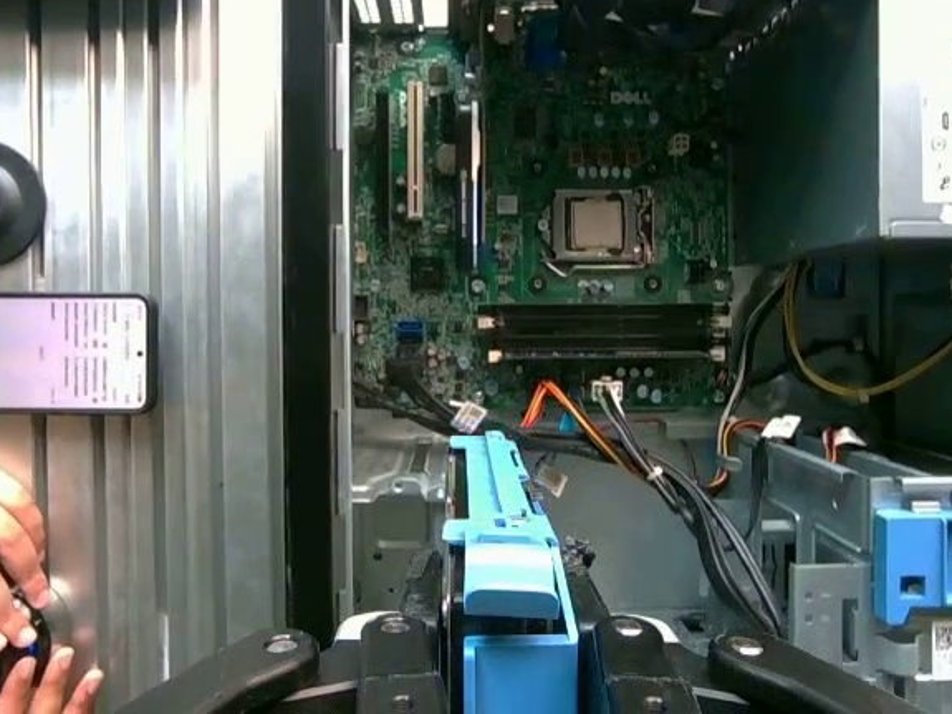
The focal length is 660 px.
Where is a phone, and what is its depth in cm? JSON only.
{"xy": [7, 353], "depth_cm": 42.5}
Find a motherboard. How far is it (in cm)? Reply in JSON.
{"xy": [542, 234], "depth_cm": 42.2}
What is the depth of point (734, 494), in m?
0.400
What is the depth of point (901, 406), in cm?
40.6
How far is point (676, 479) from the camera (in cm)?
36.9
